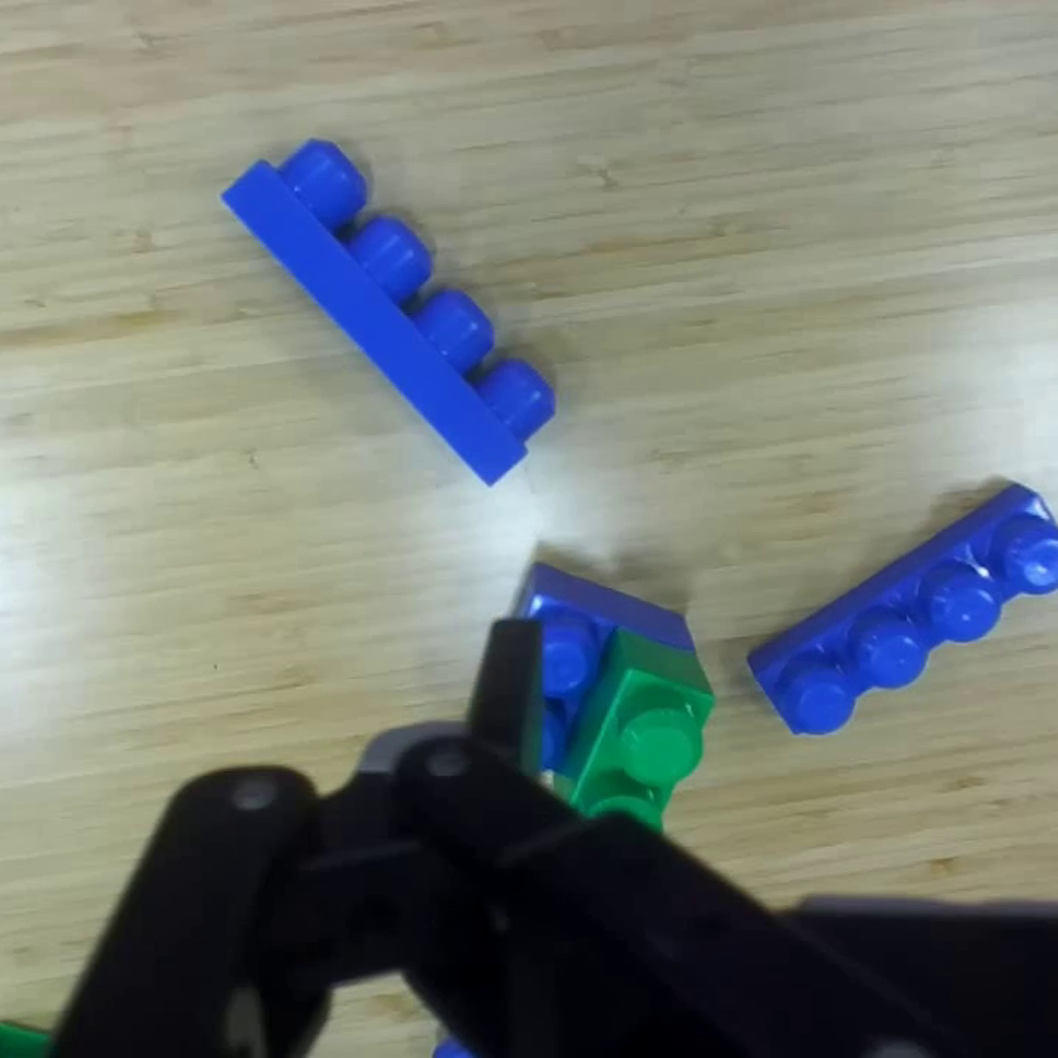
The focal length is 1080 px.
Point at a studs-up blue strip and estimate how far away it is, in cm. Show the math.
Pixel: (914, 606)
Opposite edges: (773, 705), (1056, 521)
Size in the image = √((1056 − 773)² + (705 − 521)²) = 338 px
Actual size ≈ 12.3 cm
Depth = focal length × actual size / size in the image = 1080 × 12.3 / 338 = 39.3 cm
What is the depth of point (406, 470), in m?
0.40
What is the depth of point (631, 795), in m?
0.35
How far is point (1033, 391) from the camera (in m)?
0.41
